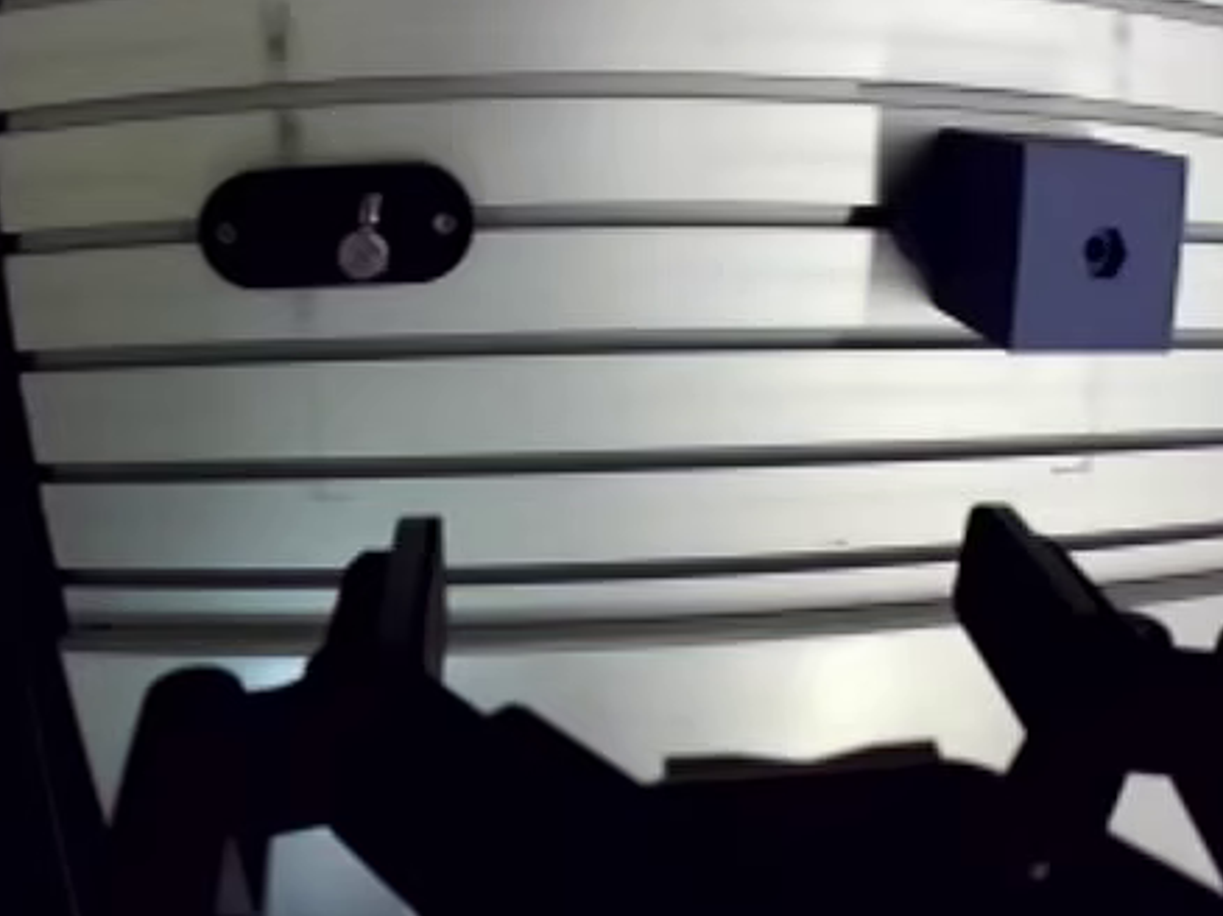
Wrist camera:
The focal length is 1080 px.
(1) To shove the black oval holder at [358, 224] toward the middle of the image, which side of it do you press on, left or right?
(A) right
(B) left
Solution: (B) left
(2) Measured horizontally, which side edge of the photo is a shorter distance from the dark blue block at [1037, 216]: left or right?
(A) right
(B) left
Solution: (A) right
